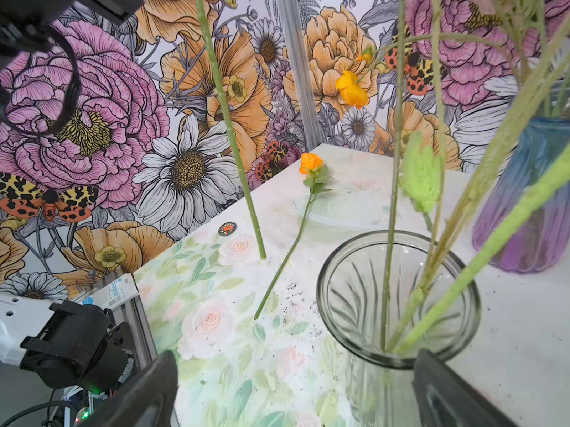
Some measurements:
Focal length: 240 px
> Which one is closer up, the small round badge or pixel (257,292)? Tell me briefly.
Should be pixel (257,292).
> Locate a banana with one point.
I can't tell, because I don't see any banana.
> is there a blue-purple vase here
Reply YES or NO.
YES
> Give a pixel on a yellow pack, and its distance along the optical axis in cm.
No yellow pack in view, so I can't say.
